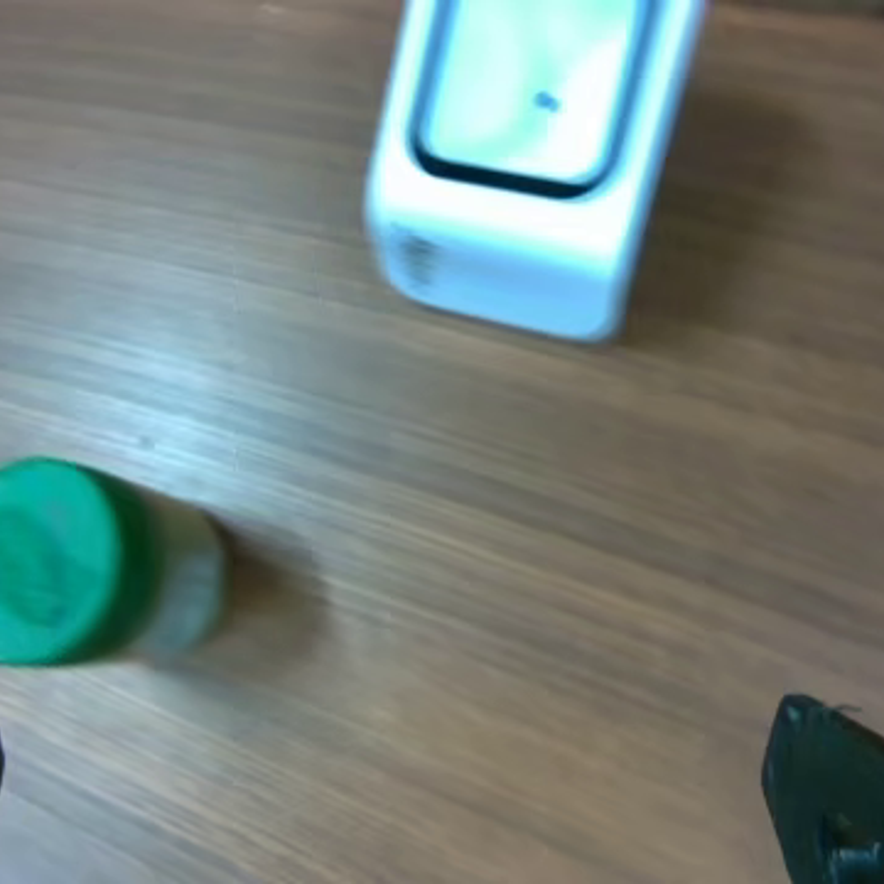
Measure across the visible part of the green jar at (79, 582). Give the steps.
Actual size ~ 5.8 cm
Opposite edges: (79, 467), (79, 659)
Size in pixels = 659 - 467 = 192 px
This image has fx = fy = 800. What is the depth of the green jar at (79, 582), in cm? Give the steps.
Distance = focal length * actual size / size in pixels = 800 * 5.8 / 192 = 24.2 cm
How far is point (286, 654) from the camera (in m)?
0.305
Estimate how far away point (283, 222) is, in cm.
35.1
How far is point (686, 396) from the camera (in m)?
0.293
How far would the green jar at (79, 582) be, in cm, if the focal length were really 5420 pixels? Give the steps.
Distance = focal length * actual size / size in pixels = 5420 * 5.8 / 192 = 163.7 cm
